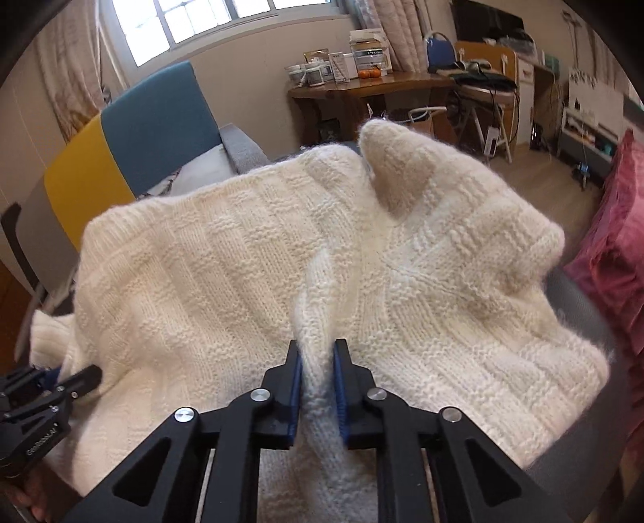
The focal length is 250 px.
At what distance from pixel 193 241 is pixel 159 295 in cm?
4.2

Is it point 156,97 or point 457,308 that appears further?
point 156,97

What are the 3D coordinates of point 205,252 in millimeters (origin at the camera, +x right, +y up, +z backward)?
(-71, 17, -142)

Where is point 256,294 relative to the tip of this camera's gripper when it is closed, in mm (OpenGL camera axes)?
(-36, 28, -9)

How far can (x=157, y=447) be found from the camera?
46mm

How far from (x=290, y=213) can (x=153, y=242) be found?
0.321 ft

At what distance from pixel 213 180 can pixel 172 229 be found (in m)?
0.539

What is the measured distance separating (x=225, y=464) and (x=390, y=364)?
3.44 inches

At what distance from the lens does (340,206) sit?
0.149 m

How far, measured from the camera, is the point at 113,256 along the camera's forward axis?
126 mm

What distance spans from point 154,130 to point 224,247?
0.856 m

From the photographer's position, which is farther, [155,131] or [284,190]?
[155,131]

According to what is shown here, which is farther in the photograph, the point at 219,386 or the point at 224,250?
the point at 224,250

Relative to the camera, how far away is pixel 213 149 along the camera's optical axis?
2.213 feet

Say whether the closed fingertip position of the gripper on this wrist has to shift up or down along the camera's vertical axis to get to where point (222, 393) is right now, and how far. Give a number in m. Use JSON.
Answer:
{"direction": "down", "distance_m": 0.026}

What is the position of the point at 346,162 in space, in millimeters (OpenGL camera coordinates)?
(20, 82, -158)

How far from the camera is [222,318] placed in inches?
5.43

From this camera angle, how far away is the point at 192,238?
145 mm

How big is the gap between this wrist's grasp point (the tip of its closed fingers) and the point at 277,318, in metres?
0.028

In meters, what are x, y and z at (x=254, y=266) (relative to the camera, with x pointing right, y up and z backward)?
(-0.037, 0.008, -0.141)

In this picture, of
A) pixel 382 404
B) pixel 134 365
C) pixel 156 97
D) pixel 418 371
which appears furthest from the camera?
pixel 156 97

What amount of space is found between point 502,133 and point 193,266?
5.472 feet

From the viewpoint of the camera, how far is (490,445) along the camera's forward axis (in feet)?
0.145

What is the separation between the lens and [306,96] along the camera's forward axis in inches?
30.77

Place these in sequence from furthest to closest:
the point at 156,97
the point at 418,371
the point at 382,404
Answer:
the point at 156,97 > the point at 418,371 > the point at 382,404

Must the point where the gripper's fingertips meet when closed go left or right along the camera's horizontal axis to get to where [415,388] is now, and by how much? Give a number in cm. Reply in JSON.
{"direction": "right", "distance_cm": 4.3}

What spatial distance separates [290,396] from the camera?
0.255 ft
